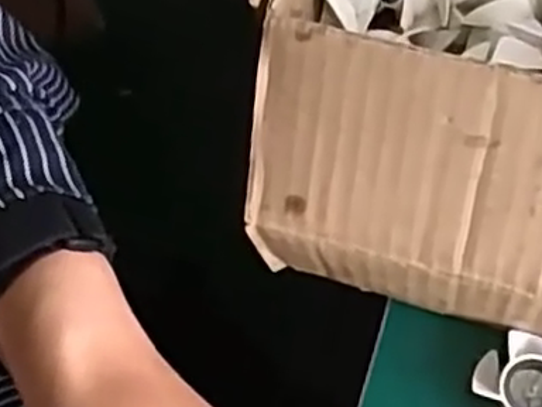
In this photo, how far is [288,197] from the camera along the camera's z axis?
324 millimetres

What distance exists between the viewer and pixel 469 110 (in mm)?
283

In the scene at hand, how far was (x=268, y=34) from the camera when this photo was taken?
0.301 m

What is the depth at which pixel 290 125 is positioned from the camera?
0.312 m

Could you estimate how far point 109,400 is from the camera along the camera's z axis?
0.277 m

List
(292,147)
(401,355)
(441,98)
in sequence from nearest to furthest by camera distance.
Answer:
(441,98) → (292,147) → (401,355)

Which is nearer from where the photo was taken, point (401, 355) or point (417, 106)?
point (417, 106)

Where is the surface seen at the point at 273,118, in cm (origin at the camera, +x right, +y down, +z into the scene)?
(0.1, -2.9, 31.4)

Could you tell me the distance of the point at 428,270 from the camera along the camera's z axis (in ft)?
1.050

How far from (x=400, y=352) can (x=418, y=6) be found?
14.2cm

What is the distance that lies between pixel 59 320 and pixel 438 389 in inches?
6.05

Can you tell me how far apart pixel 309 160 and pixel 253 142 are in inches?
0.84

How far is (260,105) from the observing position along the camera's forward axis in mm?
314

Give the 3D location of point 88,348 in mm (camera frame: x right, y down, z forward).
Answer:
(-56, 45, 290)

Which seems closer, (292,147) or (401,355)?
(292,147)

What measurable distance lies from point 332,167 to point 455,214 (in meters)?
0.045

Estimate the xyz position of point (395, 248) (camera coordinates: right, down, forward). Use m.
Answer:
(0.044, 0.016, 0.317)

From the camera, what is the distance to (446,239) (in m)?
0.310

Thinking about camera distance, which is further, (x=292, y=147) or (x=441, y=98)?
(x=292, y=147)

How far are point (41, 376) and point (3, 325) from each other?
0.109 ft

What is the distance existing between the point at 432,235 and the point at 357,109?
0.168ft

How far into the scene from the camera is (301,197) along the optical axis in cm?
32.2

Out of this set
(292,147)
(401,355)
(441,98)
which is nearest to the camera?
(441,98)
